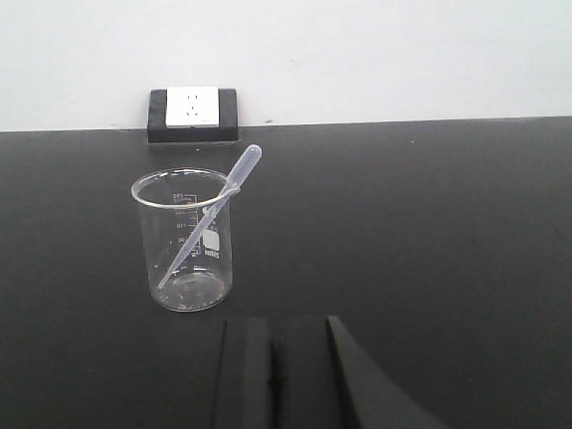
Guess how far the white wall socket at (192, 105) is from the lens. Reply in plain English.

83.1 cm, roughly.

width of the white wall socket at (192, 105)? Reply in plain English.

I'd estimate 8.5 cm.

